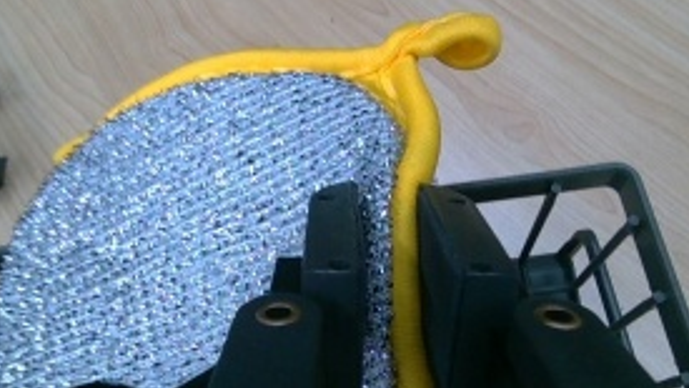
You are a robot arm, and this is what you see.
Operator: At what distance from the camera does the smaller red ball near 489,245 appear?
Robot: can't see any smaller red ball
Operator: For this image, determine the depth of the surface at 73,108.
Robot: 31.2cm
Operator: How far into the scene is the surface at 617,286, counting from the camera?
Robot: 23.0cm
